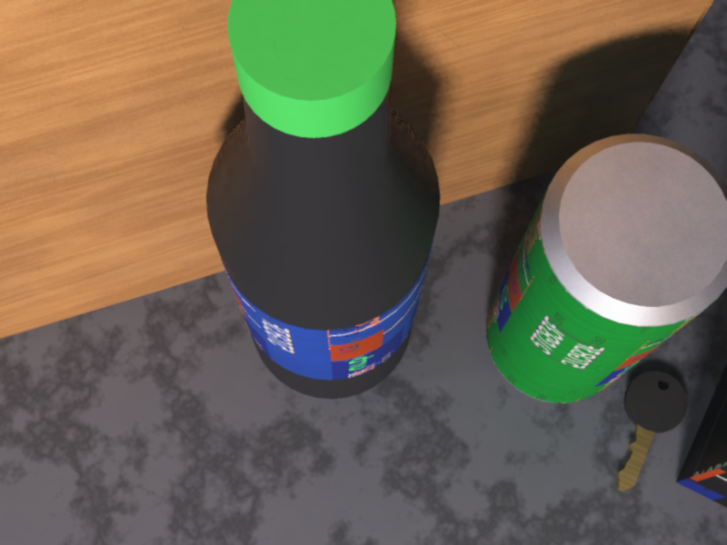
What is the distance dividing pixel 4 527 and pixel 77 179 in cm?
15.7

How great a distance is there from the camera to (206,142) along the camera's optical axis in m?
0.314

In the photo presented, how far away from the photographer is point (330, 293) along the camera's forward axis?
0.279 metres

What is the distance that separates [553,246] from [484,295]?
0.439 feet

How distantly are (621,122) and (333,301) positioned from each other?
175 millimetres

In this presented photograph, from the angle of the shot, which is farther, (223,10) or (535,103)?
(535,103)

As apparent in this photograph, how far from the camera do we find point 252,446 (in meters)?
0.413

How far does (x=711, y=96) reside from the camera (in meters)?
0.452

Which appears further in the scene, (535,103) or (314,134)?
(535,103)

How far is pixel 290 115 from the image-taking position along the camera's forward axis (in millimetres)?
207

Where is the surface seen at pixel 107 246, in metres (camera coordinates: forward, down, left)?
(0.366, -0.008, 0.082)

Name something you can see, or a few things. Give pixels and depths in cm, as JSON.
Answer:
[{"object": "can", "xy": [609, 266], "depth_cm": 29.3}, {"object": "key", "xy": [650, 417], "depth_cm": 41.4}]

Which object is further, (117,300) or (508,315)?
(117,300)

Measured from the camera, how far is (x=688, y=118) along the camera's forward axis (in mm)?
449

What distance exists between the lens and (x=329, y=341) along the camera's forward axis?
0.321 metres

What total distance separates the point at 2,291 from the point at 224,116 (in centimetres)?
11.9

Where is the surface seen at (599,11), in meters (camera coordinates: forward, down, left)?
(0.314, -0.072, -0.065)

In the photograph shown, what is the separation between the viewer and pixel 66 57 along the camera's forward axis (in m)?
0.248
